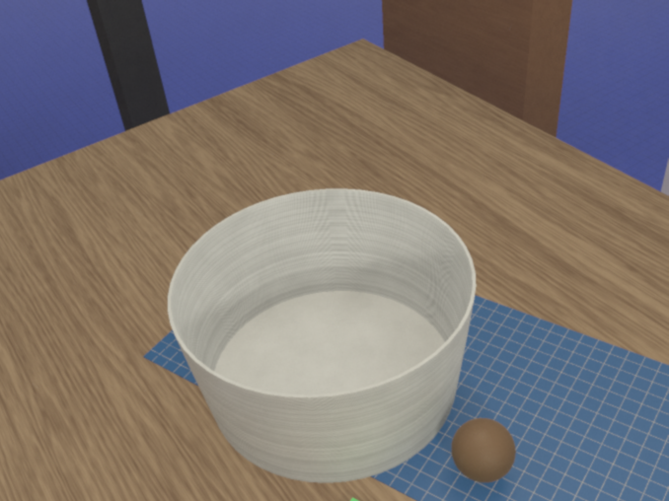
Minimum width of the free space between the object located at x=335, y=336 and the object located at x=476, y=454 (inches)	0.8
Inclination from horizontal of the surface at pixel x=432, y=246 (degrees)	84
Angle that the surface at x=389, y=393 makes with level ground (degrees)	85
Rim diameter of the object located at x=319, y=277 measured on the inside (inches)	10.0
